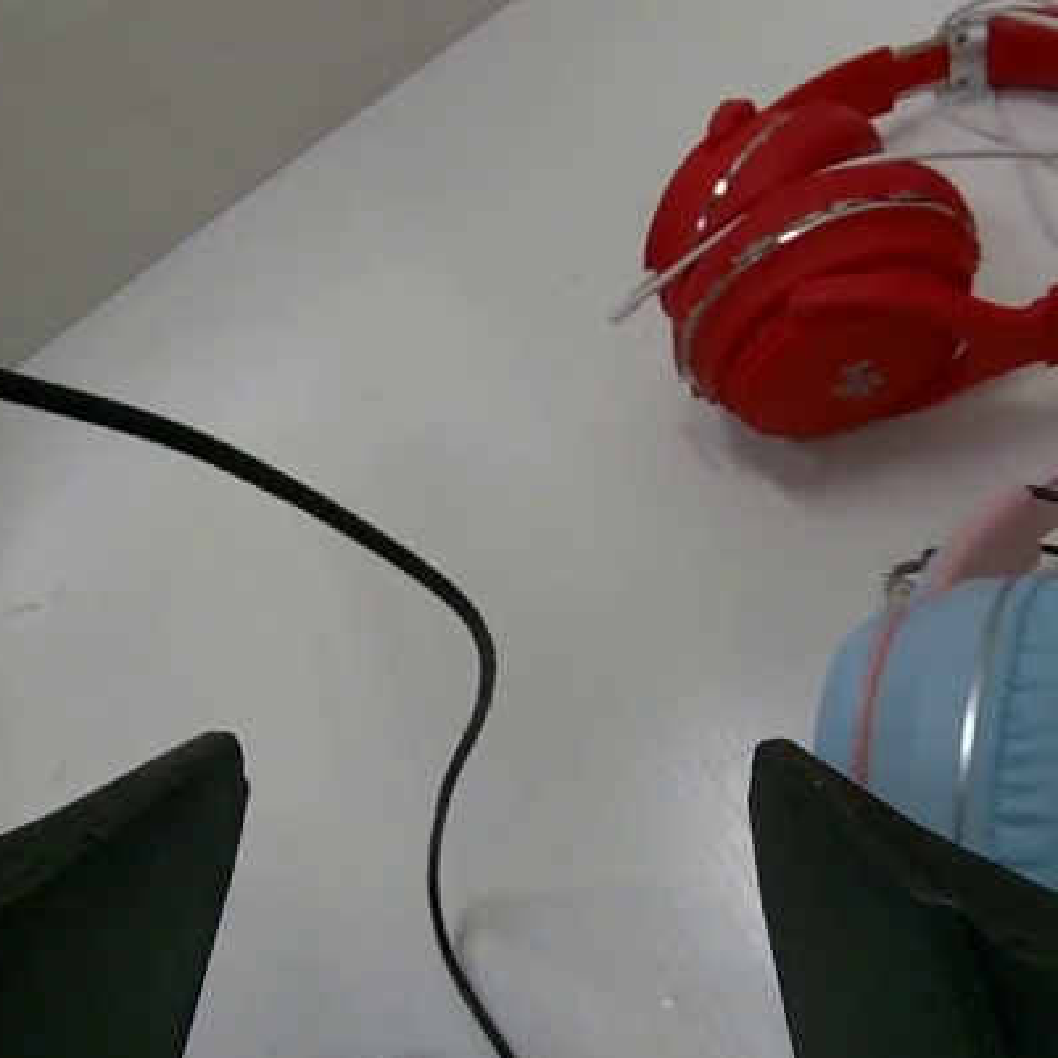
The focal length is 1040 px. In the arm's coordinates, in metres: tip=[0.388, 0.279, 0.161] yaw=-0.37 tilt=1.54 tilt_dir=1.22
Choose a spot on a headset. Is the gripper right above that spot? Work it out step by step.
Headset: pixel (974, 700)
Where the gripper would land: (755, 1033)
Gap right in the image ≈ 0.067 m
Gap up in the image ≈ 0.029 m
Image right, in the arm's axes = (cos(yaw), sin(yaw)) = (cos(-0.37), sin(-0.37)) = (0.932, -0.362)
Image up, in the arm's axes = (-sin(yaw), cos(yaw)) = (0.362, 0.932)
Move = gap right × image right + gap up × image up = 0.067 × (0.932, -0.362) + 0.029 × (0.362, 0.932) = (0.073, 0.003) m
Target = tip + move = (0.388, 0.279) + (0.073, 0.003) = (0.461, 0.282) m
Length of the move = √(0.073² + 0.003²) = 0.073 m
Lined up (within 0.02 m)? 0.073 ≥ 0.02, so no
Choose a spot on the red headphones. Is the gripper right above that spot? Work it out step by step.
Red headphones: pixel (835, 315)
Where the gripper would land: (755, 1033)
Gap right in the image ≈ 0.062 m
Gap up in the image ≈ 0.164 m
Image right, in the arm's axes = (cos(yaw), sin(yaw)) = (cos(-0.37), sin(-0.37)) = (0.932, -0.362)
Image up, in the arm's axes = (-sin(yaw), cos(yaw)) = (0.362, 0.932)
Move = gap right × image right + gap up × image up = 0.062 × (0.932, -0.362) + 0.164 × (0.362, 0.932) = (0.117, 0.130) m
Target = tip + move = (0.388, 0.279) + (0.117, 0.130) = (0.505, 0.409) m
Length of the move = √(0.117² + 0.130²) = 0.175 m
Lined up (within 0.02 m)? 0.175 ≥ 0.02, so no
